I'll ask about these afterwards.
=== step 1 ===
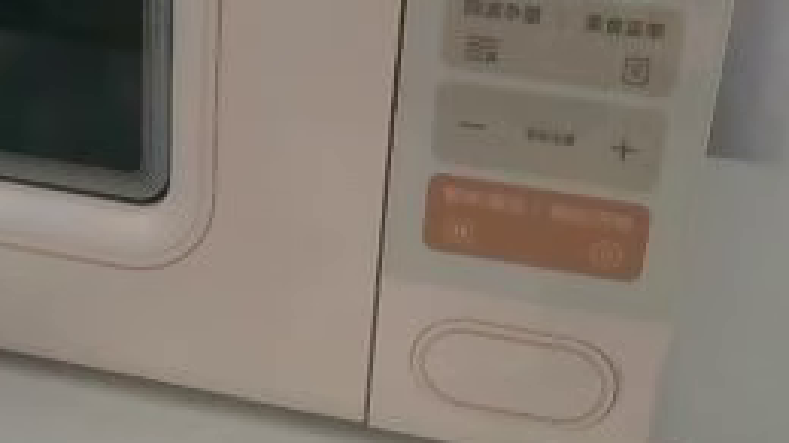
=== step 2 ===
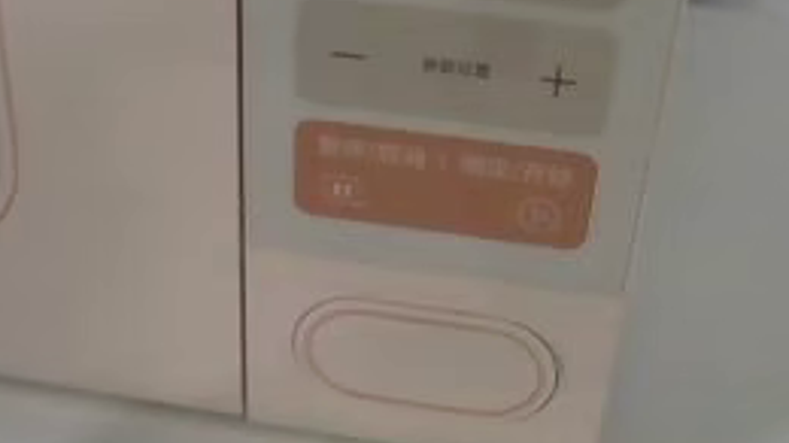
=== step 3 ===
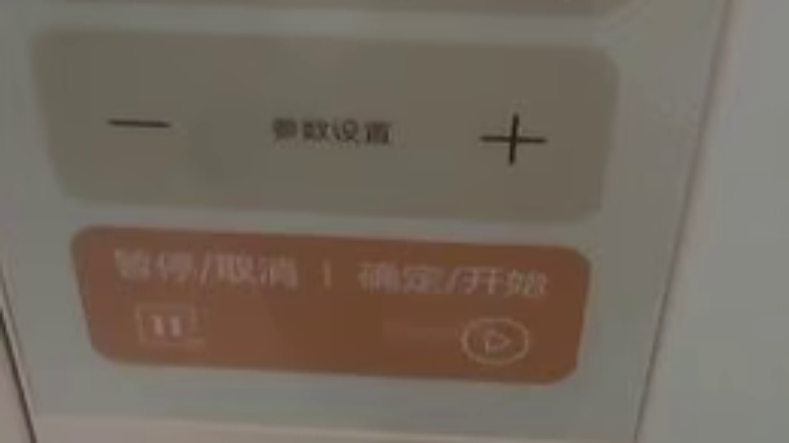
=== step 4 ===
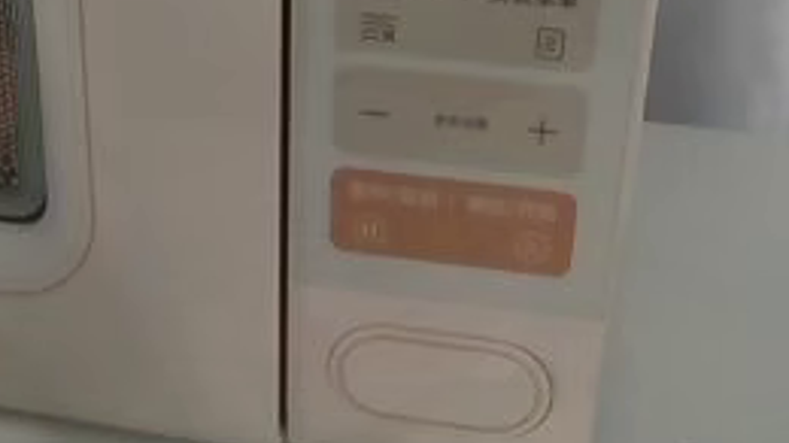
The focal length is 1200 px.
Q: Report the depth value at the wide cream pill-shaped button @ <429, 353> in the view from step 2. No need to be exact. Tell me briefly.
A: Roughly 257 millimetres from the viewpoint.
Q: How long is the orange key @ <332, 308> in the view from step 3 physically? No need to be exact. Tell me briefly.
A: around 59 millimetres
